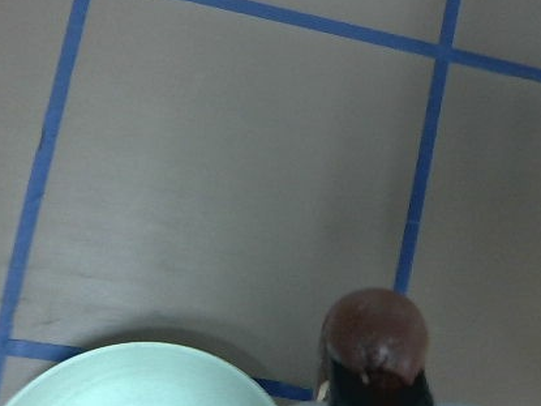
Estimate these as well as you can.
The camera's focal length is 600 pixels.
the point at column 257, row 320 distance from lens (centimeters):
40
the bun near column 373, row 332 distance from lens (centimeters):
16
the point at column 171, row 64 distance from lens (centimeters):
39
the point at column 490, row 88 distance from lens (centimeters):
40
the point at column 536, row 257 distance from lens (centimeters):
41
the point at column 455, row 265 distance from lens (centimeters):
41
